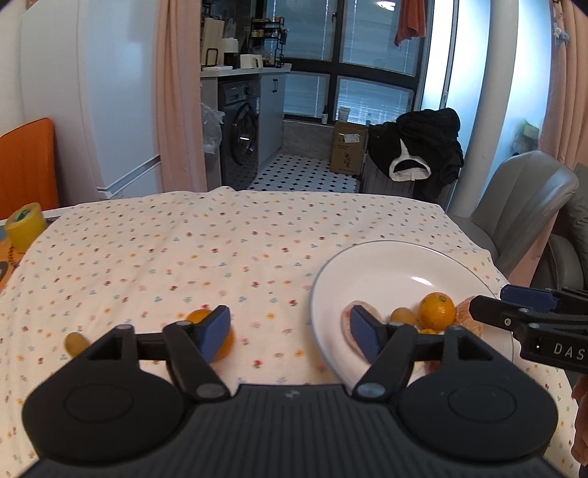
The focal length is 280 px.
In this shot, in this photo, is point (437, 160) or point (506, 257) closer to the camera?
point (506, 257)

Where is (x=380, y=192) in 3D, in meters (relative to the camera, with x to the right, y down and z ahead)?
(0.397, -0.239, 1.160)

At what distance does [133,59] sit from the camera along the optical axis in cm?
67.4

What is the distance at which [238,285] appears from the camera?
0.277 m

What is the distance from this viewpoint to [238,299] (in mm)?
265

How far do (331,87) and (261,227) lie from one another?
2.489m

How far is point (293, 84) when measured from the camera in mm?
2387

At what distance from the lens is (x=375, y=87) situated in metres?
2.212

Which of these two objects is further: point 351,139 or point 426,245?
point 351,139

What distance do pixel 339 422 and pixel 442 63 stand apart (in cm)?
212.1

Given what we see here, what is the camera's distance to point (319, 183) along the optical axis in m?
2.199

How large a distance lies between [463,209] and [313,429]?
52.31 inches

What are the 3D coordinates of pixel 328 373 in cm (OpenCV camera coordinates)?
(3.0, 10.4, 20.7)

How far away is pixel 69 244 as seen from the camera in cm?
30.3

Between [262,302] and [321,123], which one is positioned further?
[321,123]

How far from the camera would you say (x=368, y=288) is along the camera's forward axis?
0.271m

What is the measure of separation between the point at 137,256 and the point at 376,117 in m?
2.647
